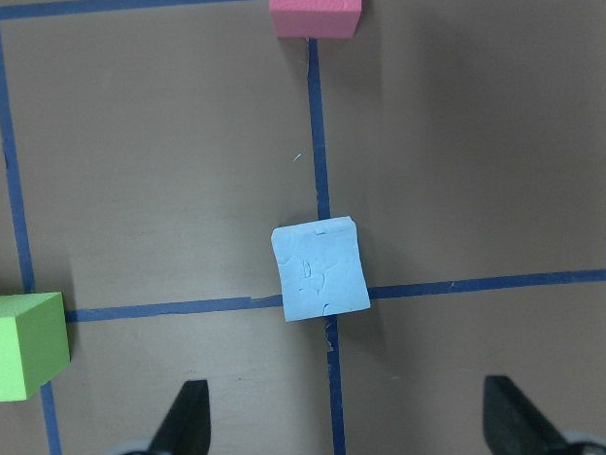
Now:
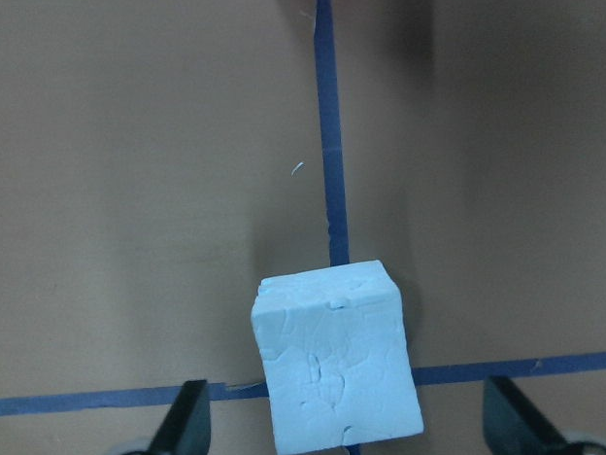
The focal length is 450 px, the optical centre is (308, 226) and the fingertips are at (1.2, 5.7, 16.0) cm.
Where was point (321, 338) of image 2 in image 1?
[311, 251]
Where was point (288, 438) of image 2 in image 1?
[292, 311]
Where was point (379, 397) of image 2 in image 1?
[344, 286]
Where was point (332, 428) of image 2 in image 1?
[317, 304]
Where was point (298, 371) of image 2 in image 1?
[298, 271]
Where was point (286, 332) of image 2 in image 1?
[291, 248]
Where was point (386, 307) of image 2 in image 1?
[347, 233]
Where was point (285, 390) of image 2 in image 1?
[290, 281]
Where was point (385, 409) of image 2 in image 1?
[347, 293]
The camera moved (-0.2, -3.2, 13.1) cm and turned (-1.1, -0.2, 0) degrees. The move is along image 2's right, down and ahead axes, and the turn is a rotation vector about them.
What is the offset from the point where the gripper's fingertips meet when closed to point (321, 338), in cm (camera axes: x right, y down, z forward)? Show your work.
Same point in image 1: (311, 251)
Lens distortion: small
With the camera's turn undone = (311, 251) rotated by (1.1, 0.2, 0) degrees = (313, 242)
Parallax in y = 242 - 338 = -96 px
Pixels from centre = 242 - 226 = 16 px
Depth = (focal length · move down - pixels from centre · move ahead) / parallax = (450 · (-3.2) - 16 · 13.1) / (-96) = (-1440 - 209.6) / (-96) = -1649.6 / (-96) = 17.2 cm
Right of the camera = (x - centre x) · depth / focal length = (321 - 308) · 17.2 / 450 = 0.5 cm
Down from the camera = (y - centre y) · depth / focal length = (338 - 226) · 17.2 / 450 = 4.3 cm
From the fingertips = (right, down, depth) - fingertips = (0.5, 4.3, 17.2) - (1.2, 5.7, 16.0) = (-0.7, -1.4, 1.2) cm
Is that point where the fingertips would close? maybe
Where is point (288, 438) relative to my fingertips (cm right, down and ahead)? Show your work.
Same point in image 1: (292, 311)
Lens distortion: small
With the camera's turn undone = (292, 311) rotated by (1.1, 0.2, 0) degrees = (294, 302)
Parallax in y = 302 - 438 = -136 px
Pixels from centre = 302 - 226 = 76 px
Depth = (focal length · move down - pixels from centre · move ahead) / parallax = (450 · (-3.2) - 76 · 13.1) / (-136) = (-1440 - 995.6) / (-136) = -2435.6 / (-136) = 17.9 cm
Right of the camera = (x - centre x) · depth / focal length = (288 - 308) · 17.9 / 450 = -0.8 cm
Down from the camera = (y - centre y) · depth / focal length = (438 - 226) · 17.9 / 450 = 8.4 cm
From the fingertips = (right, down, depth) - fingertips = (-0.8, 8.4, 17.9) - (1.2, 5.7, 16.0) = (-2.0, 2.7, 1.9) cm
Is that point where the fingertips would close? no
